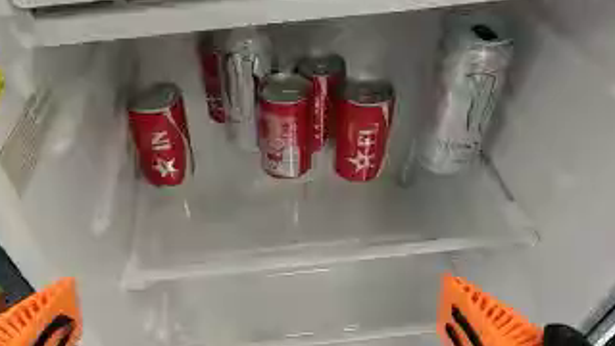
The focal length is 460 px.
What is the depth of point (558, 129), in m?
0.389
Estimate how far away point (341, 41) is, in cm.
56.6
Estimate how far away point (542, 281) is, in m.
0.437
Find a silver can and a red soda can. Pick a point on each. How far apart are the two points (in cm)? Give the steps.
Silver can: pixel (473, 54), depth ≈ 39.8 cm
Red soda can: pixel (285, 93), depth ≈ 45.3 cm
Offset across the image ≈ 16.2 cm
Depth offset = 45.3 - 39.8 = 5.5 cm
Straight-line distance = sqrt(offset across the image^2 + depth offset^2) = sqrt(16.2^2 + 5.5^2) = 17.1 cm
